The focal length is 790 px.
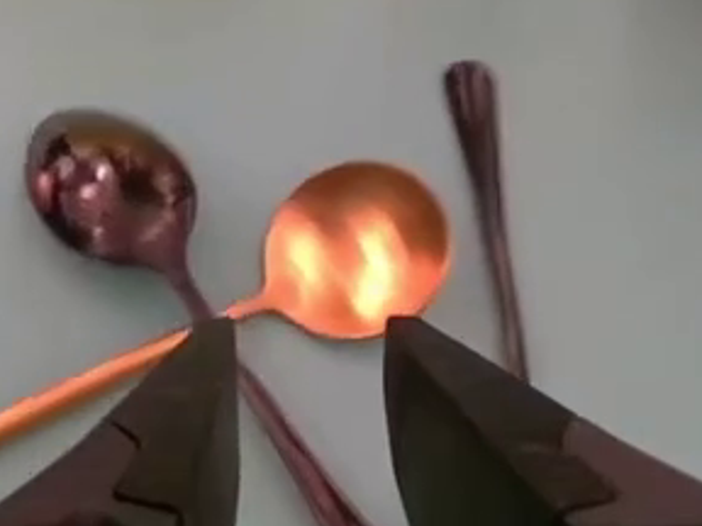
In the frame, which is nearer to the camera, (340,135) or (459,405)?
(459,405)

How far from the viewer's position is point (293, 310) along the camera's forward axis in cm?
22.4

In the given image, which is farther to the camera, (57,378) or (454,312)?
(454,312)

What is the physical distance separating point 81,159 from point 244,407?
0.09 m

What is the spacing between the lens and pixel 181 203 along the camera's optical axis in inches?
8.81

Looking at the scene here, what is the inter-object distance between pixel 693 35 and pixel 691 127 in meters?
0.04

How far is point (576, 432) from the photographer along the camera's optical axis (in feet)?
0.25

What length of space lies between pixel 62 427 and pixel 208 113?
10.9cm

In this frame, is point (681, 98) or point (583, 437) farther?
point (681, 98)

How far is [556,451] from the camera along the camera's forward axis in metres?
0.07

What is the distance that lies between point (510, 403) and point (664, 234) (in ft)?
0.67

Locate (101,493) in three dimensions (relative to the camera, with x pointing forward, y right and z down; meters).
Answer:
(0.059, -0.019, 0.018)

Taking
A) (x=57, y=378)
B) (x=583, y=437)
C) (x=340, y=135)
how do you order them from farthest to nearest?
(x=340, y=135) > (x=57, y=378) > (x=583, y=437)

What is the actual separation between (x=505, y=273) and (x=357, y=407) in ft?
0.20

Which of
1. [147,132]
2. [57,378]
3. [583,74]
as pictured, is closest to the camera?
[57,378]

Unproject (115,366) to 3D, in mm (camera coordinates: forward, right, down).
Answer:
(205, -63, 28)

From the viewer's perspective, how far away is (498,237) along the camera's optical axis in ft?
0.82

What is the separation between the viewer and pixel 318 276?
22.1cm

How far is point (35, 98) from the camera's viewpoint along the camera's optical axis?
9.40 inches

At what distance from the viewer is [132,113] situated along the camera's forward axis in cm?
24.4

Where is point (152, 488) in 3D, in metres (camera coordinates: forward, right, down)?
(0.061, -0.016, 0.018)

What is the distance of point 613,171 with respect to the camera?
0.893 feet

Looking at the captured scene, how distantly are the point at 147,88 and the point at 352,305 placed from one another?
10.0 cm
